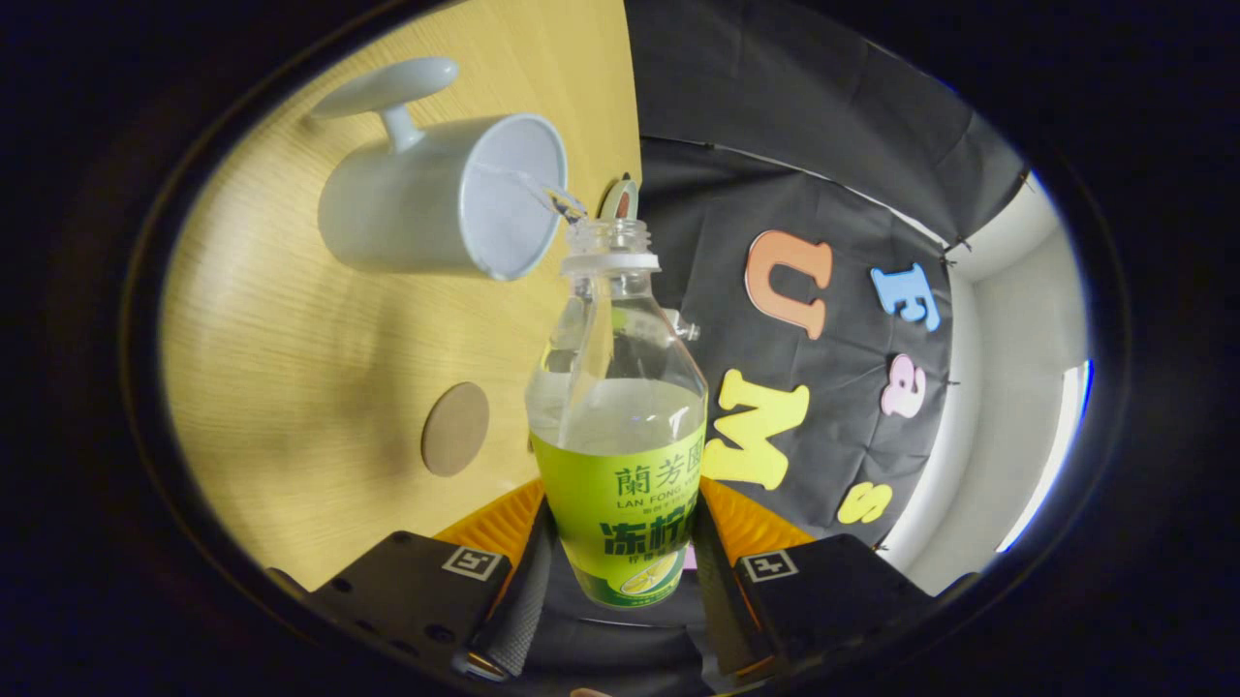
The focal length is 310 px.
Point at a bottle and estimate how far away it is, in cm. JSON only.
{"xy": [620, 426], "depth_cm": 8.6}
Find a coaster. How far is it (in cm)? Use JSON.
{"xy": [455, 428], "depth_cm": 30.5}
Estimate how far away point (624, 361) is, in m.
0.092
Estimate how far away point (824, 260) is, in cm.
74.2
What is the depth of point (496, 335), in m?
0.355
